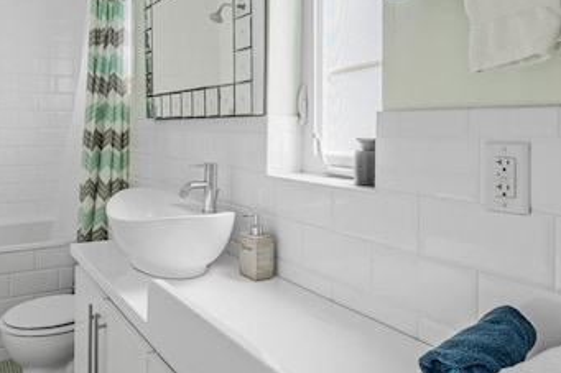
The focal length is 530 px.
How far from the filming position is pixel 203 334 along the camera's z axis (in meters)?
1.04

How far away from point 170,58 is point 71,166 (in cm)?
142

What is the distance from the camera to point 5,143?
357 centimetres

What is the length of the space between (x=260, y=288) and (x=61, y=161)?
2824mm

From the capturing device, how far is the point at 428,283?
1153 mm

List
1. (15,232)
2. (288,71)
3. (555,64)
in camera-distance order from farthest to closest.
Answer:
(15,232), (288,71), (555,64)

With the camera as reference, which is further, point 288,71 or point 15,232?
point 15,232

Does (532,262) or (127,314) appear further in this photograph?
(127,314)

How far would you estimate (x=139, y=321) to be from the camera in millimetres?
1348

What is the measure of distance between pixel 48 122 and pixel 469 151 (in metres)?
3.41

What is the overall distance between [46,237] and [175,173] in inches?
73.2

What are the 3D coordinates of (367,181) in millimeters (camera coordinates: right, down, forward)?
(208, -16, 1364)

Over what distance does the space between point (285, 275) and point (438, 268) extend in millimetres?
552

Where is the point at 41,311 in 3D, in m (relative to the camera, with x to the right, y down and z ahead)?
(-1.09, 0.57, 2.36)

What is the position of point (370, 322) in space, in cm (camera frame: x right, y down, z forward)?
(19, 30, 126)

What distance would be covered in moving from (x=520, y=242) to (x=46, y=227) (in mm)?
3412

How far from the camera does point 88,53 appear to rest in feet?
9.36

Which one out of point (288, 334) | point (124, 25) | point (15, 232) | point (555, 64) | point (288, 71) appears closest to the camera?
point (555, 64)

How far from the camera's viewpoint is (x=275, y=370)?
85 cm

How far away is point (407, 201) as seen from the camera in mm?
1192

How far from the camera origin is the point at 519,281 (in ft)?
3.27

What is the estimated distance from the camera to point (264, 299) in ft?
4.61
